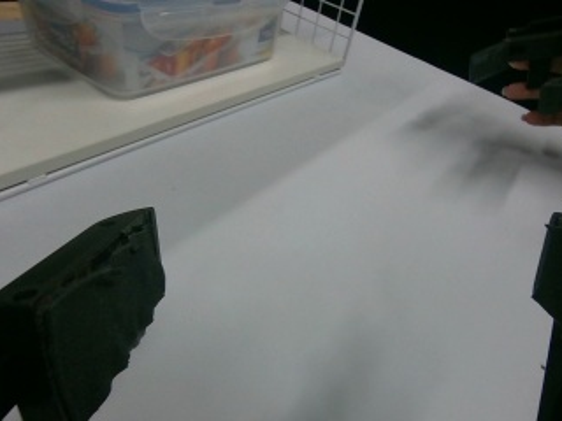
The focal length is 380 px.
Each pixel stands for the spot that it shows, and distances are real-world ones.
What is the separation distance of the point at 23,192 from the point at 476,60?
352 millimetres

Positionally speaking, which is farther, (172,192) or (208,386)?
(172,192)

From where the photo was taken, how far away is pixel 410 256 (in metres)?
0.235

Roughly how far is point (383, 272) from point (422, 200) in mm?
88

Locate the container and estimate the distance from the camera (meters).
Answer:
(151, 41), 0.265 meters

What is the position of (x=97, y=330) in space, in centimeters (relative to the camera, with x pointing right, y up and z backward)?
(-3.1, -2.1, -6.7)

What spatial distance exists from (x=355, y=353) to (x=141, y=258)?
13.2cm

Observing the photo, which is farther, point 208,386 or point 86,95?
point 86,95

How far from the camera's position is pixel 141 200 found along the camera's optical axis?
0.231 m

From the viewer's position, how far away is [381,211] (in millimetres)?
264

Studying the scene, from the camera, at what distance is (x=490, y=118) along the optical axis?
43.0 cm

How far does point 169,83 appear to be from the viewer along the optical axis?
0.986ft

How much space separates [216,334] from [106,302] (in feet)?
0.375

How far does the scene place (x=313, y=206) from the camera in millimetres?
255

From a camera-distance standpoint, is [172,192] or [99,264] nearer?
[99,264]

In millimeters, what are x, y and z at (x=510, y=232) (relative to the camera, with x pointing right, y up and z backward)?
(173, -17, -273)

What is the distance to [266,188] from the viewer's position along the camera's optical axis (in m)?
0.260

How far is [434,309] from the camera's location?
0.208 meters
